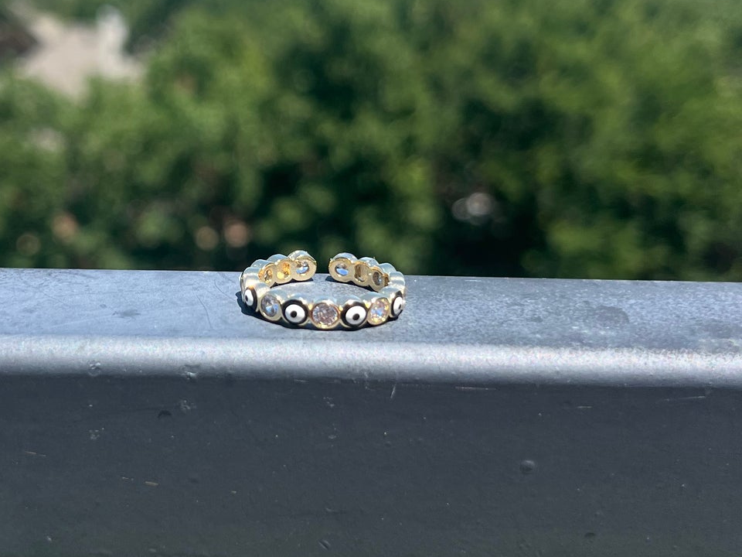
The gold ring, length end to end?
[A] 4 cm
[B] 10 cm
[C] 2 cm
C
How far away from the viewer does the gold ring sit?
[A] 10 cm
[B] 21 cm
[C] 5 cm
B
